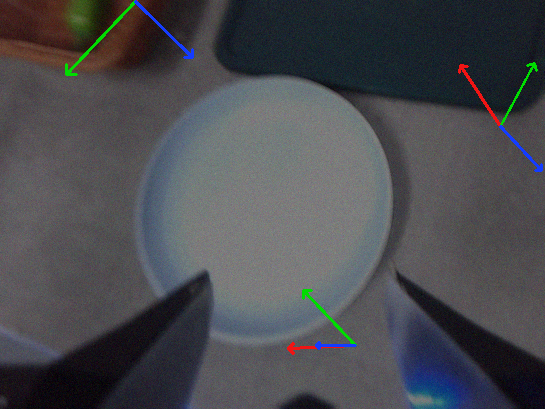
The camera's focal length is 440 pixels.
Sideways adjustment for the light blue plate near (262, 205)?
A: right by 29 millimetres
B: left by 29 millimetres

B: left by 29 millimetres

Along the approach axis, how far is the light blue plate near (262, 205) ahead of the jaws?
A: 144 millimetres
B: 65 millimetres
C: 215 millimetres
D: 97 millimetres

C: 215 millimetres

